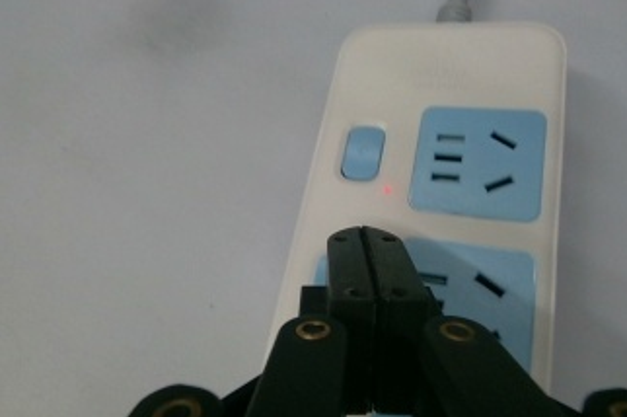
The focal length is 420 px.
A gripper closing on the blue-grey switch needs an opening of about 0.4 inches.
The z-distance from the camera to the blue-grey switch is 5.0 inches.
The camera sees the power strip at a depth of 4.9 inches.
